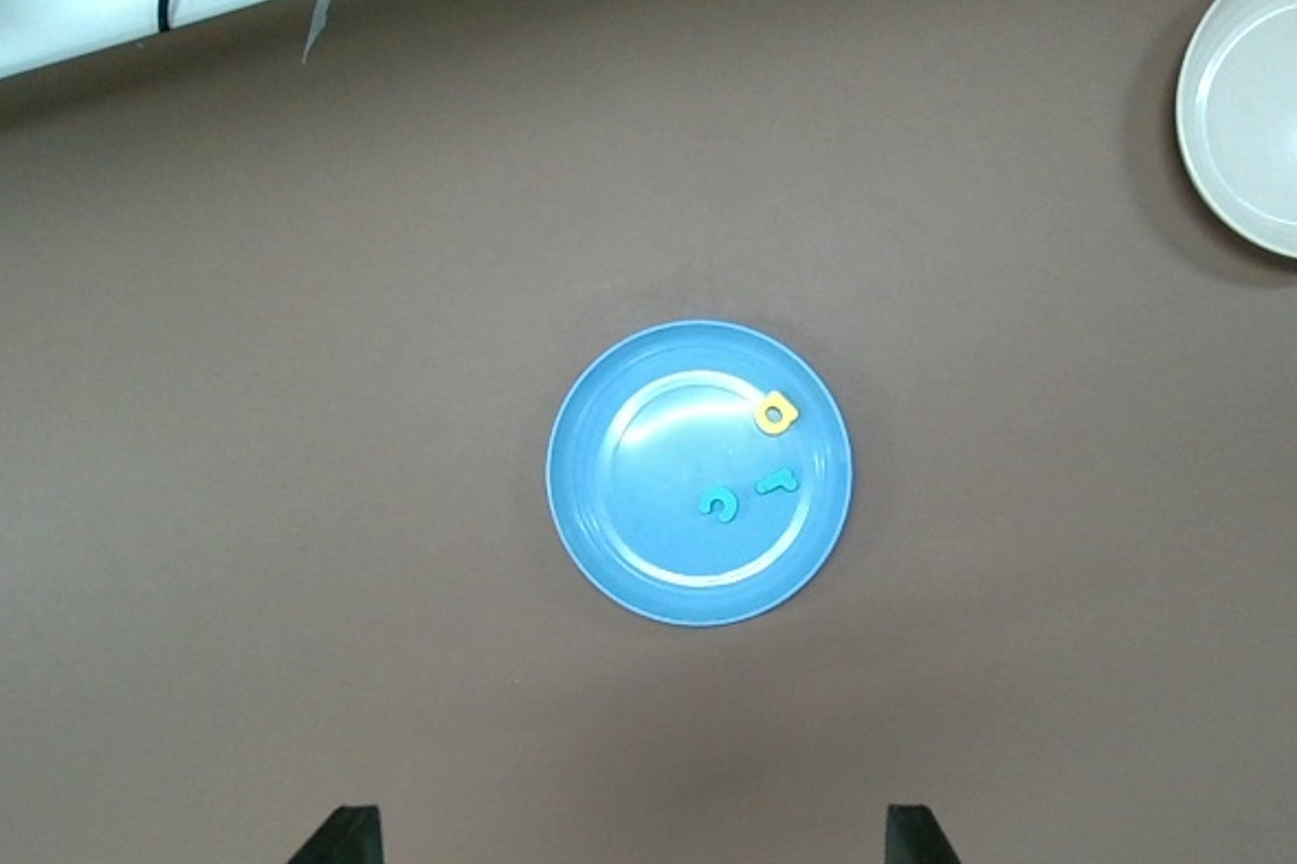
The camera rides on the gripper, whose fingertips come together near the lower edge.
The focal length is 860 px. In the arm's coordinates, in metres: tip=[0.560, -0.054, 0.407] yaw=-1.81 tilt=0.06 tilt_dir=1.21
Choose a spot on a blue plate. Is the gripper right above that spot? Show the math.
Blue plate: pixel (700, 469)
Going straight down, the gripper lands at: (715, 546)
Offset right in the picture ≈ -0.009 m
Offset up in the picture ≈ 0.051 m
Picture right, in the arm's axes = (cos(yaw), sin(yaw)) = (cos(-1.81), sin(-1.81)) = (-0.237, -0.972)
Picture up, in the arm's axes = (-sin(yaw), cos(yaw)) = (0.972, -0.237)
Move = offset right × picture right + offset up × picture up = -0.009 × (-0.237, -0.972) + 0.051 × (0.972, -0.237) = (0.052, -0.003) m
Target = tip + move = (0.560, -0.054) + (0.052, -0.003) = (0.612, -0.057) m
Length of the move = √(0.052² + (-0.003)²) = 0.052 m
Lined up (within 0.02 m)? 0.052 ≥ 0.02, so no
